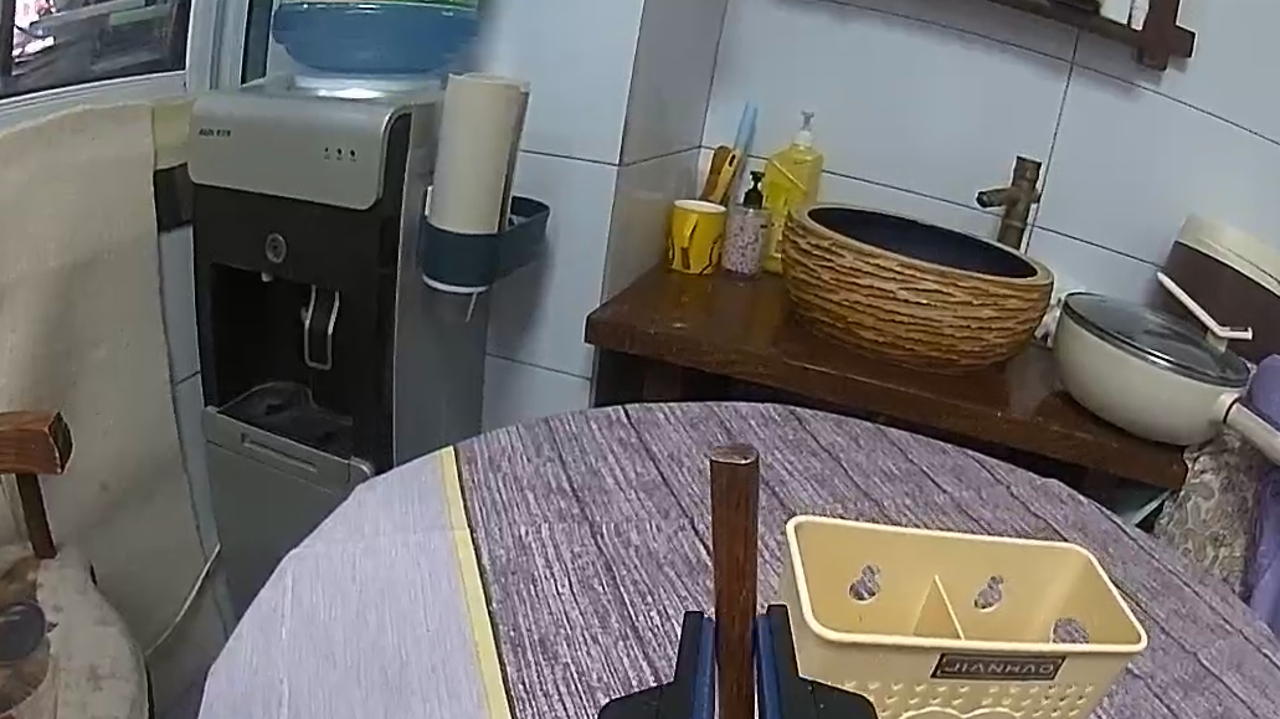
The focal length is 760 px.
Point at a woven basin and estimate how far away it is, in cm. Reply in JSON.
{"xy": [900, 287], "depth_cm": 87.5}
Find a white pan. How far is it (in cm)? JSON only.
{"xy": [1162, 378], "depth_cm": 81.0}
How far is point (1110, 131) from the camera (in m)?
1.11
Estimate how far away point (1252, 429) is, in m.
0.77
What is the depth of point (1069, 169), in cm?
115.0
